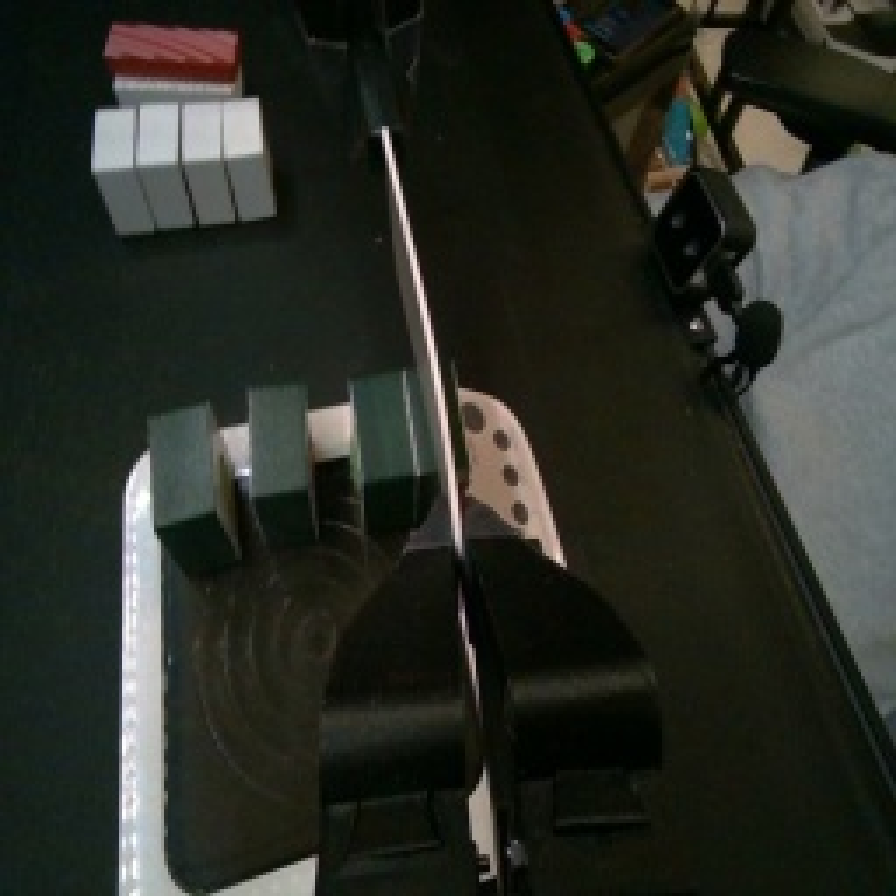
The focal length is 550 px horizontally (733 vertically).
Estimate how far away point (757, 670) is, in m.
0.266
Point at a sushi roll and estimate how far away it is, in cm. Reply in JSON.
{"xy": [281, 463], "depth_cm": 20.1}
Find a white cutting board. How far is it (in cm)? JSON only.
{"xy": [264, 666], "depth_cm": 21.2}
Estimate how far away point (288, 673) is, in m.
0.213
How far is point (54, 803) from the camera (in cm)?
21.2
